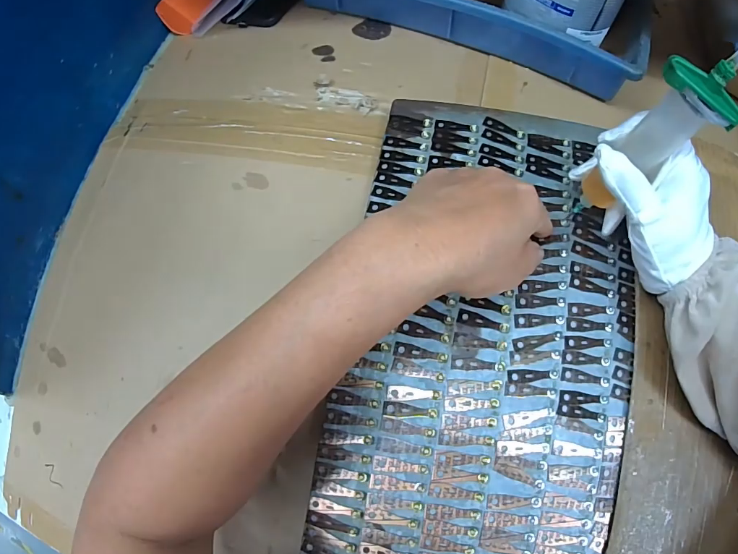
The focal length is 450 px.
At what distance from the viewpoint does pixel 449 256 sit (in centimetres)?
18.9

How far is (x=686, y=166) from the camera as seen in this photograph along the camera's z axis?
0.205 metres

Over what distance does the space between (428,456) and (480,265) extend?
0.132m

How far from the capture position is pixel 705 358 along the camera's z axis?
221 mm

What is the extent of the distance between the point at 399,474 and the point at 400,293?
13.6 centimetres

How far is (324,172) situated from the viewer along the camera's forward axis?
1.149 feet

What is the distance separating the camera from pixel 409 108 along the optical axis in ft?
1.145

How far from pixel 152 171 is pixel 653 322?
1.394ft

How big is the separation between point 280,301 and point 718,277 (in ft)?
0.811

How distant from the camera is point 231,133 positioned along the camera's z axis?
0.373m

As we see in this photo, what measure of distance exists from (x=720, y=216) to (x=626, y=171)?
149 millimetres

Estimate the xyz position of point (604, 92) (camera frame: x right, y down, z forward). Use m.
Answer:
(0.228, -0.187, 0.367)

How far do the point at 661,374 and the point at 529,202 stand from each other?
0.155 m

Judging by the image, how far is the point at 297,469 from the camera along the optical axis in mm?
285

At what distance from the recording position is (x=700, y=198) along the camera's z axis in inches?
8.19

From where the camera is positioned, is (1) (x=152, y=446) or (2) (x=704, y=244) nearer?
(1) (x=152, y=446)

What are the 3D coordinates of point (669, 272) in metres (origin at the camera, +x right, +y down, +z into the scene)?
(0.177, -0.005, 0.220)

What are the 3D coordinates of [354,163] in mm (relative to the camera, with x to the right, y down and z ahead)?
(-13, -91, 351)

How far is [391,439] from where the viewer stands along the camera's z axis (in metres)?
0.264
